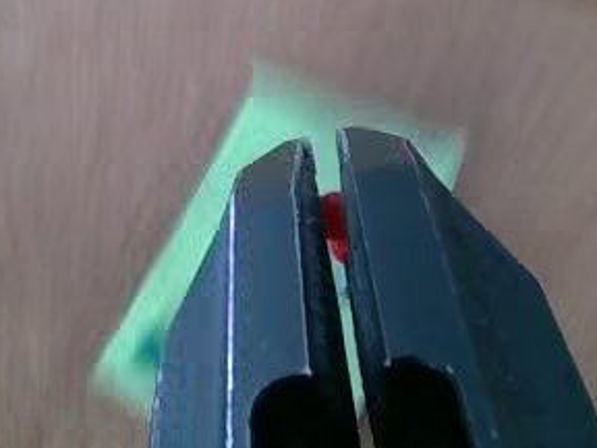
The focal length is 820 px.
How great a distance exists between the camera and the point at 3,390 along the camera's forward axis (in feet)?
0.55

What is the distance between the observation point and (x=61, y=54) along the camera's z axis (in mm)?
204

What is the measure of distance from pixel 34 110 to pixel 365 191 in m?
0.14

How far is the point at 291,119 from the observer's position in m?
0.19

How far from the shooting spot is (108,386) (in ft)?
0.55

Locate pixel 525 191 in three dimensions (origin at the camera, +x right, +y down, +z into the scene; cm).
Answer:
(4.8, -0.7, 17.8)

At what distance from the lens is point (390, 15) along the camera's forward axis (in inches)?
7.96

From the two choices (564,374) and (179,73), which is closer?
(564,374)

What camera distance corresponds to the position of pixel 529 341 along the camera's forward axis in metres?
0.07

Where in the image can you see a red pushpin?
[330, 231]

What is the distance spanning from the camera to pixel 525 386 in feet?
0.21

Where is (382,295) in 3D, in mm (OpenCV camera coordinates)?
(7, 6, 71)

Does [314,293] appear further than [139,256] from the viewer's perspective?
No

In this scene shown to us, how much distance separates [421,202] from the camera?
0.08 meters

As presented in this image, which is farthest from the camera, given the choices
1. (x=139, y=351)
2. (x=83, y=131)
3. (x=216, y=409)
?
(x=83, y=131)

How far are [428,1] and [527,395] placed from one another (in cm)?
15.6

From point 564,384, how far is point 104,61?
0.532ft
